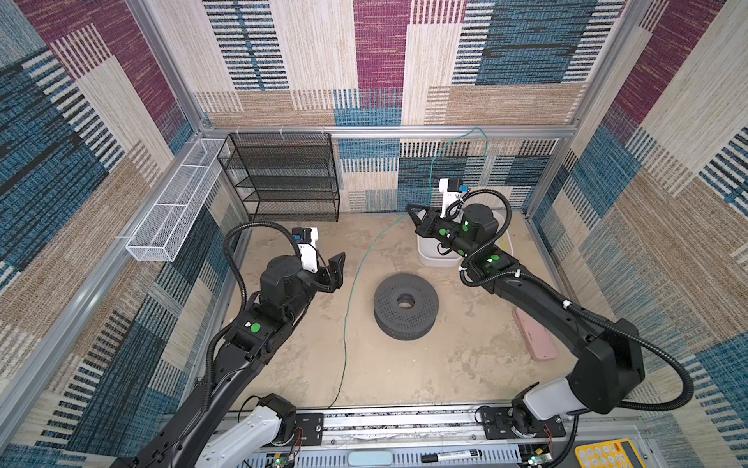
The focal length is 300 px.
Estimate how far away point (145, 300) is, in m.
0.719
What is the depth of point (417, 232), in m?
0.677
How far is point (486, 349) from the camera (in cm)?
87.6
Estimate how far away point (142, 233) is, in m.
0.675
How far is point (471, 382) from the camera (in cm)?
81.9
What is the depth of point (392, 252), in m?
1.111
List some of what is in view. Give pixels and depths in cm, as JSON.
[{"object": "black perforated cable spool", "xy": [415, 322], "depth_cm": 86.1}, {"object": "white wire mesh basket", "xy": [154, 240], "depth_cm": 70.2}, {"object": "black wire mesh shelf", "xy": [276, 177], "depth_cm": 112.7}]
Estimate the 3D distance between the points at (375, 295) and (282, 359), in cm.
32.6
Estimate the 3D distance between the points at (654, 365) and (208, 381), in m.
0.970
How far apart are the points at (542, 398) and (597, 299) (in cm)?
47.8
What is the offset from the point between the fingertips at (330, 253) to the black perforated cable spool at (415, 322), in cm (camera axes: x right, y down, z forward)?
22.2, 20.7, 16.2
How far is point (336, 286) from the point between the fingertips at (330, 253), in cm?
10.2
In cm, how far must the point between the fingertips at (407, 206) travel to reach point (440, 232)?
12.3
